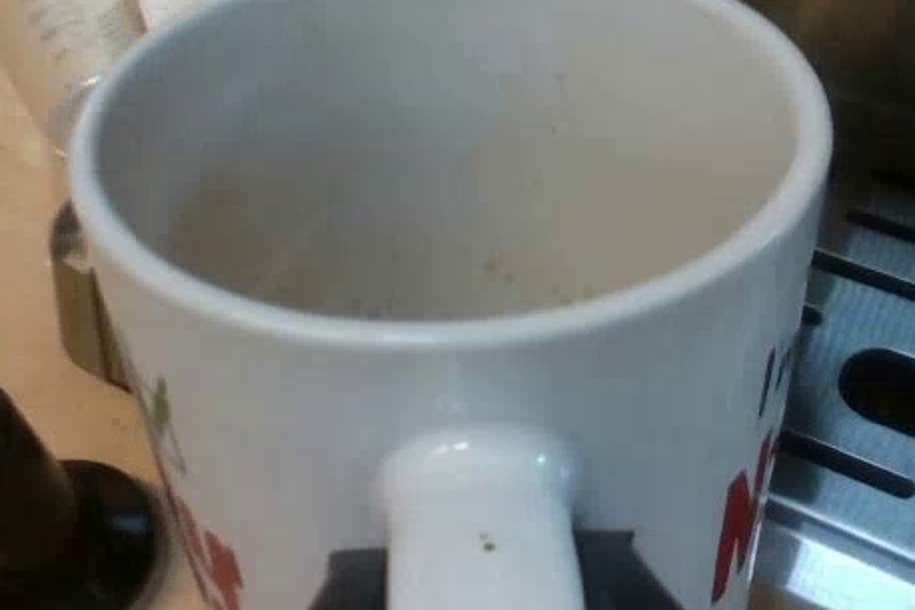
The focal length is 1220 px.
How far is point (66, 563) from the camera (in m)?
0.279
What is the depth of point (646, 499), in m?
0.124
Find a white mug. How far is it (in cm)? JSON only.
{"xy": [448, 219], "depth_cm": 18.0}
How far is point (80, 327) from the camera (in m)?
0.306
